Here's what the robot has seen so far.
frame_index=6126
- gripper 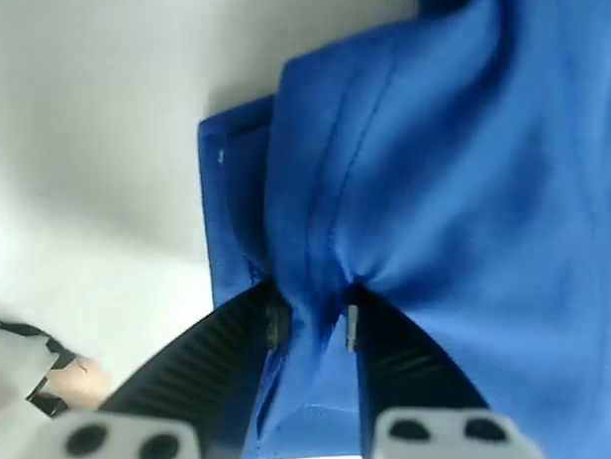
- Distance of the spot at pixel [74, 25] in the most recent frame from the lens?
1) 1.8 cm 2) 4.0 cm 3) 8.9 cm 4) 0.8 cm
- 3
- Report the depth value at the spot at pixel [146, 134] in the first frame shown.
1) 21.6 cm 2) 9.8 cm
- 2
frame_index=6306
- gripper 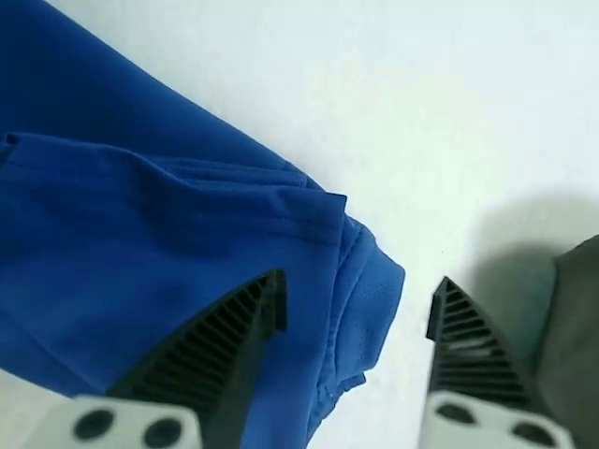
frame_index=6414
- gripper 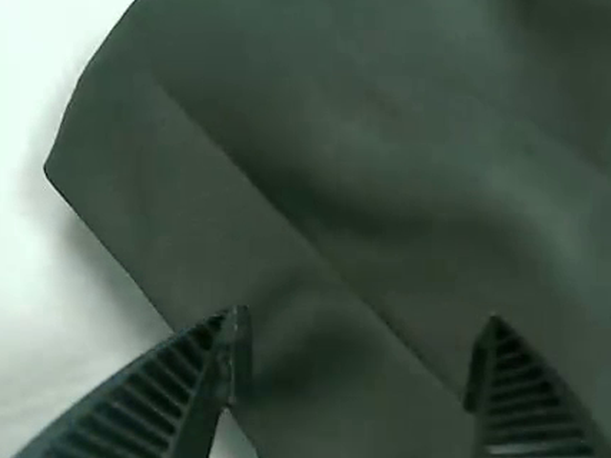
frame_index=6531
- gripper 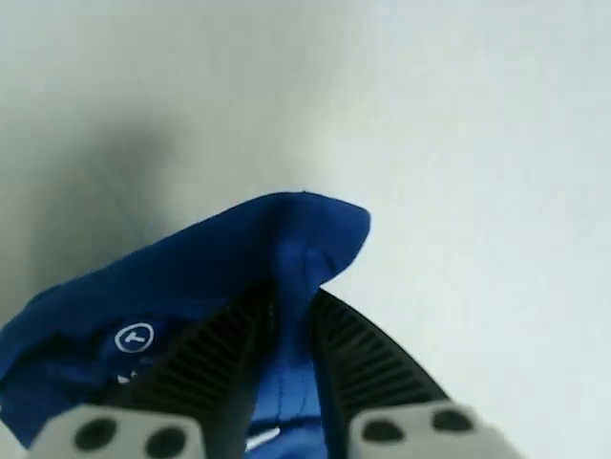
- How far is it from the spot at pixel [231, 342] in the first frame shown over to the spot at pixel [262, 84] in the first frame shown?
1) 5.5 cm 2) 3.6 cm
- 1
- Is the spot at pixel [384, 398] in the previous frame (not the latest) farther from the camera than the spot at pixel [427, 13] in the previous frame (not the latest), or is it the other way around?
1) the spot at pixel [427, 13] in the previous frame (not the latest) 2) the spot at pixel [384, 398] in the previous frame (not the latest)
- 1
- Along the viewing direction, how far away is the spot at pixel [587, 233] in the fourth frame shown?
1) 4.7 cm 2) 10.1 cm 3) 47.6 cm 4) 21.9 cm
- 4
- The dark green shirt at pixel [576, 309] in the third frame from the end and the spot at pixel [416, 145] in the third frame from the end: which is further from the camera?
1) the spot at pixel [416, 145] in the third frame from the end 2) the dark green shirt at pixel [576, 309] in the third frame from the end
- 1
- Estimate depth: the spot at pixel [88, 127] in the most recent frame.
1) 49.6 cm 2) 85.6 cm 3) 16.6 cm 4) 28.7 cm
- 3
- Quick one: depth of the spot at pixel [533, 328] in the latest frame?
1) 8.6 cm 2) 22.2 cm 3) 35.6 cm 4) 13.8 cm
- 2
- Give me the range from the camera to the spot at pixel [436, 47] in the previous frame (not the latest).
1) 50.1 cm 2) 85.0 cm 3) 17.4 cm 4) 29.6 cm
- 3
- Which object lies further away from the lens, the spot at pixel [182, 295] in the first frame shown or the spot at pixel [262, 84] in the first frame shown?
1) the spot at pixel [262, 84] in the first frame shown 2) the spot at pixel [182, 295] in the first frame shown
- 2
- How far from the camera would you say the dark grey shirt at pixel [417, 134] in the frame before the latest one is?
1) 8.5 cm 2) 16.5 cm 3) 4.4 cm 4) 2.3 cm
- 2
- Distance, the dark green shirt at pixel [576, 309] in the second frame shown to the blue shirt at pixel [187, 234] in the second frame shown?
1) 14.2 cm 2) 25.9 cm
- 1
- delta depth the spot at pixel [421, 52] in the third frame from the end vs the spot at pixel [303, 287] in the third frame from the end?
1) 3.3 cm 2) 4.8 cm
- 2
